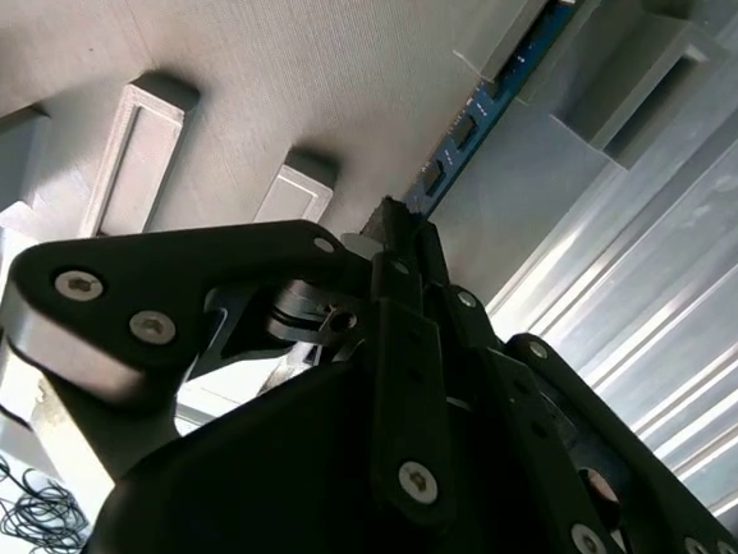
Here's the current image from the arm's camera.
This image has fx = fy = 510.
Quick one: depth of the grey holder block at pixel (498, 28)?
Approximately 12.6 centimetres.
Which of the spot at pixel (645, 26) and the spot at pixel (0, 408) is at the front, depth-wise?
The spot at pixel (0, 408).
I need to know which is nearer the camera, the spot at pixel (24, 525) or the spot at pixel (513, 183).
The spot at pixel (513, 183).
